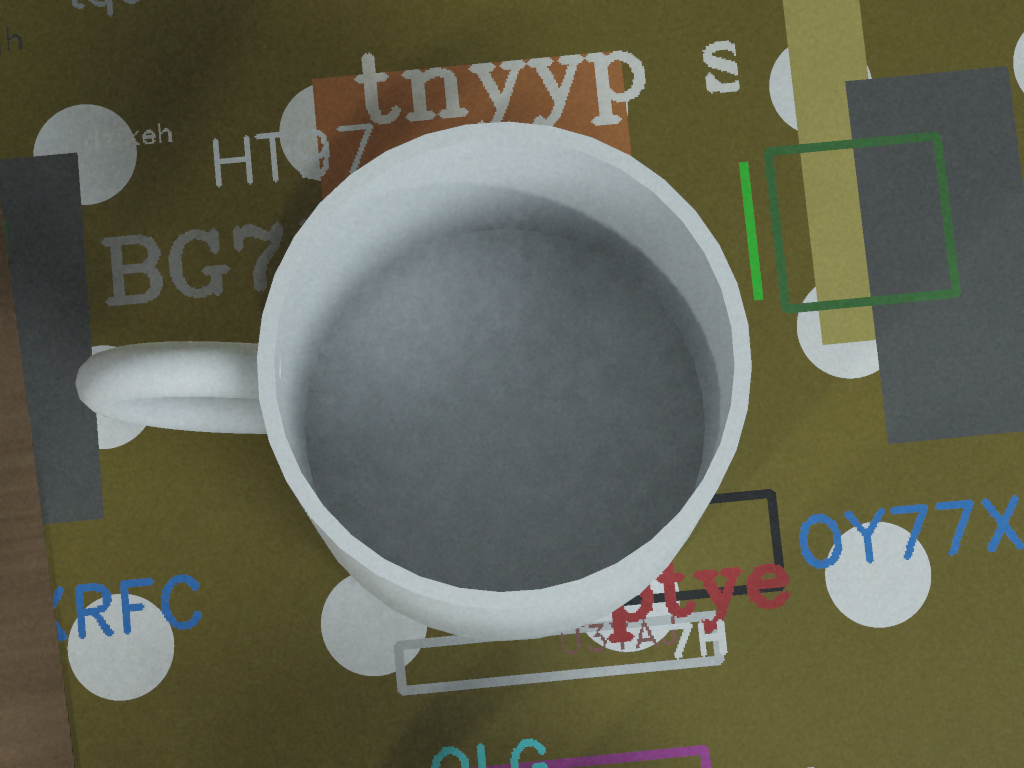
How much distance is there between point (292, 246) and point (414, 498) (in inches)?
3.32

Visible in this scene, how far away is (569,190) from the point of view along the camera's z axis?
0.520 metres

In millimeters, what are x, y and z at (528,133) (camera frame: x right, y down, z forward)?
(3, -44, 490)

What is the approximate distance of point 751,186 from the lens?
0.568 m

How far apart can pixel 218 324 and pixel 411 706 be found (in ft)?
0.285

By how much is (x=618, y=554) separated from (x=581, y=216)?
6.8 cm

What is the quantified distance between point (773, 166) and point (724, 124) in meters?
0.013

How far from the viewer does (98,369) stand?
0.500m

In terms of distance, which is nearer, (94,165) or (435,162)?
(435,162)

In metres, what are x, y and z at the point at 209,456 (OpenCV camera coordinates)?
(-0.061, 0.015, 0.559)

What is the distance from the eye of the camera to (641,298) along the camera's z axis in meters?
0.560

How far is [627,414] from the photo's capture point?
0.556 meters

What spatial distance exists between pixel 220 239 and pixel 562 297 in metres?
0.071

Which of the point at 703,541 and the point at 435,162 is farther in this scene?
the point at 703,541

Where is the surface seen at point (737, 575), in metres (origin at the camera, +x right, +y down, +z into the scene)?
(0.045, 0.038, 0.555)

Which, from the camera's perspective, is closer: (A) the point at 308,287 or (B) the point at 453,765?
(A) the point at 308,287

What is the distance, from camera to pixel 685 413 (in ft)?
1.826

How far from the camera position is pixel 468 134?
0.490 meters

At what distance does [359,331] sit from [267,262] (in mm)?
25

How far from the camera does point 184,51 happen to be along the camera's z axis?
1.879 feet

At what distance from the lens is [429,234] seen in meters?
0.554
